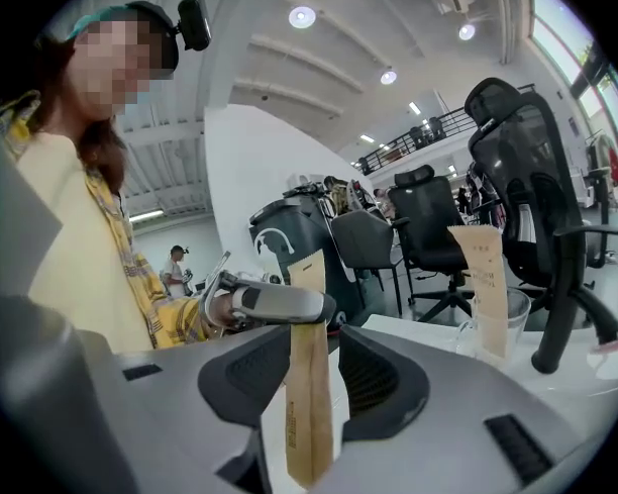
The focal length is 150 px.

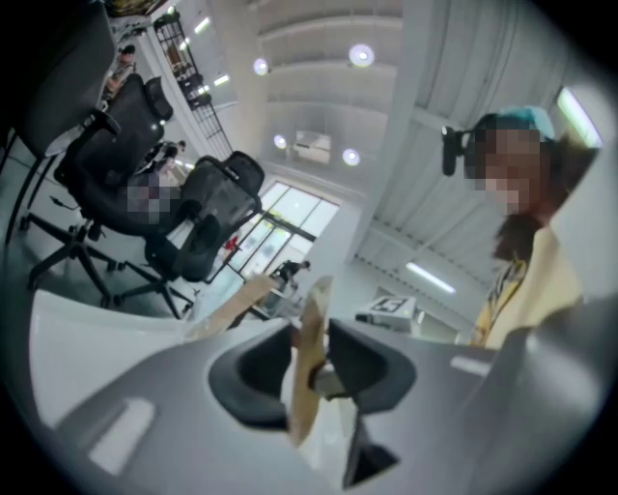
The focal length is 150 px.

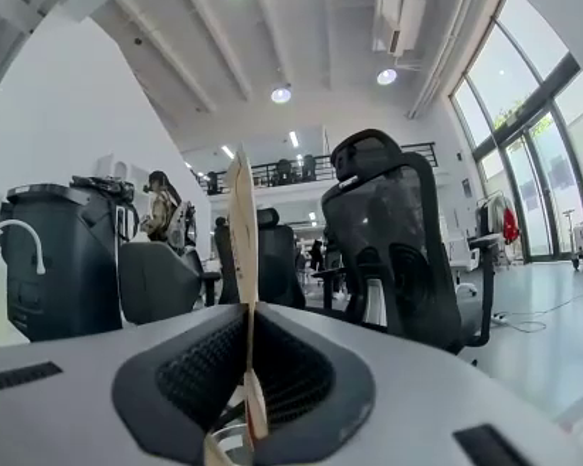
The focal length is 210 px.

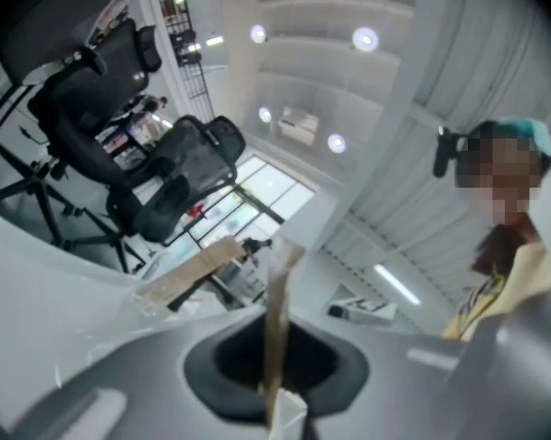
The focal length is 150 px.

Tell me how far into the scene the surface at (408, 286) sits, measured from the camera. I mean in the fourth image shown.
90.5 in
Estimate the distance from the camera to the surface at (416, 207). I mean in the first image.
39.6 in
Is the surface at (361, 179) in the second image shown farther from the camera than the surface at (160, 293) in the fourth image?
Yes
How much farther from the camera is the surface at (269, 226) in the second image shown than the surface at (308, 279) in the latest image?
51.3 in
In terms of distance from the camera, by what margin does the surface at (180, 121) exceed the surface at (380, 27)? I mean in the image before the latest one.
98.7 in
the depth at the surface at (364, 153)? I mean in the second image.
160.6 in
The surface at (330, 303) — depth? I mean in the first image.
4.3 in
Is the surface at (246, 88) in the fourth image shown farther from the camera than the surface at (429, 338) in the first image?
Yes
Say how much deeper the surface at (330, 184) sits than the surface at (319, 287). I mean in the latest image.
52.6 in
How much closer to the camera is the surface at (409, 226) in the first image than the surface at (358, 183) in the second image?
150.4 in
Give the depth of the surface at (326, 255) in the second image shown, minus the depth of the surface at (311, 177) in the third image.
-59.4 in
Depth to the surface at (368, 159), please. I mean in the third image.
27.2 in
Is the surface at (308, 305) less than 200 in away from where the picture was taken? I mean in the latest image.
Yes
